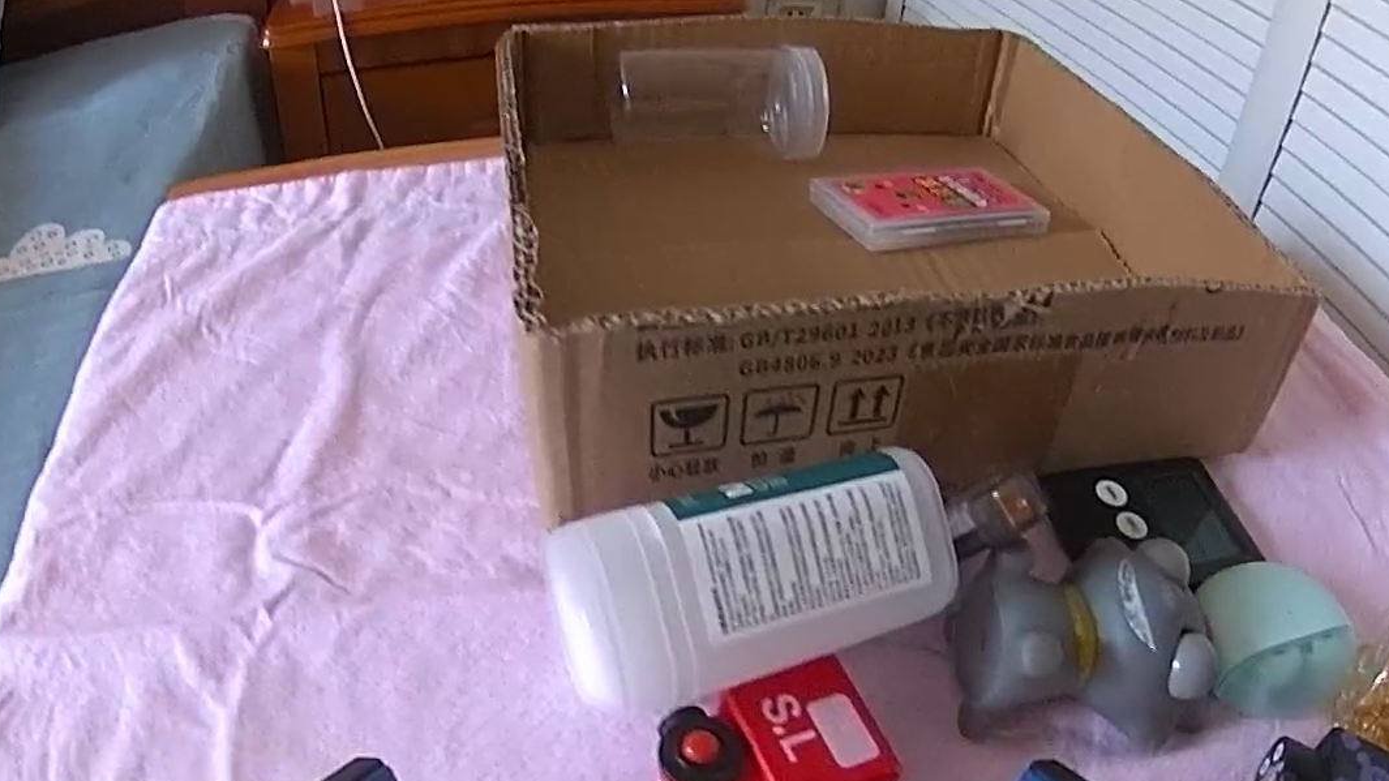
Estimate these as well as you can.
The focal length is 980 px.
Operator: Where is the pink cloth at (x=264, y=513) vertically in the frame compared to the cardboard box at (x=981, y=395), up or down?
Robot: down
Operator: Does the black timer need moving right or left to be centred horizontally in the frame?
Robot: left
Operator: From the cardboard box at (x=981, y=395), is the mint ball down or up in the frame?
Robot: down
